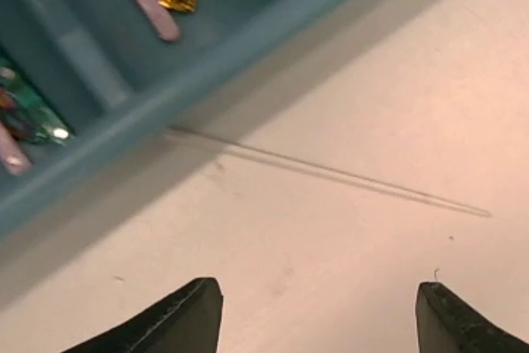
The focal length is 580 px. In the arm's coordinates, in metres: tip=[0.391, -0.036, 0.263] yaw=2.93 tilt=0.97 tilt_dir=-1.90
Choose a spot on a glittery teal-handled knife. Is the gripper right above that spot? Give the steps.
Glittery teal-handled knife: pixel (15, 101)
Spot straight below the gripper: (269, 281)
Gap right in the picture ≈ -0.155 m
Gap up in the picture ≈ 0.107 m
Picture right, in the arm's axes = (cos(yaw), sin(yaw)) = (cos(2.93), sin(2.93)) = (-0.978, 0.210)
Picture up, in the arm's axes = (-sin(yaw), cos(yaw)) = (-0.210, -0.978)
Move = gap right · picture right + gap up · picture up = -0.155 · (-0.978, 0.210) + 0.107 · (-0.210, -0.978) = (0.129, -0.137) m
Target = tip + move = (0.391, -0.036) + (0.129, -0.137) = (0.520, -0.173) m
Length of the move = √(0.129² + (-0.137)²) = 0.188 m
Lined up (within 0.02 m)? 0.188 ≥ 0.02, so no
